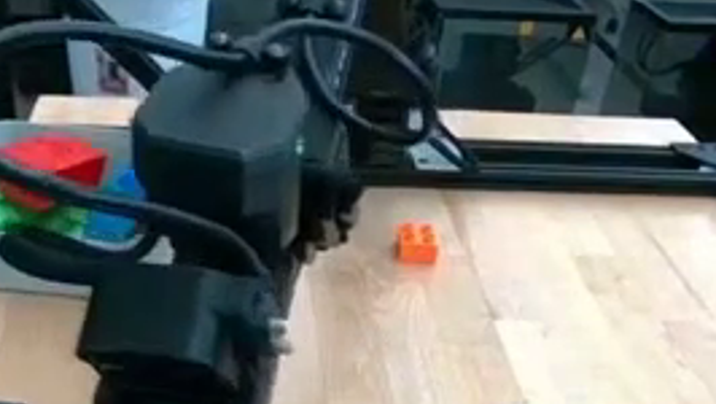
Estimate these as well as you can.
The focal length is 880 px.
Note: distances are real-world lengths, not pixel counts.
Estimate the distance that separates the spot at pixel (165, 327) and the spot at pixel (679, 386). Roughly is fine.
48 cm
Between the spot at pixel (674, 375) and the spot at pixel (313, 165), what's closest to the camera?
The spot at pixel (313, 165)
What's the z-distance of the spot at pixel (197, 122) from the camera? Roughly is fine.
32 cm
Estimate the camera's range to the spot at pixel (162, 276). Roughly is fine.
28 cm
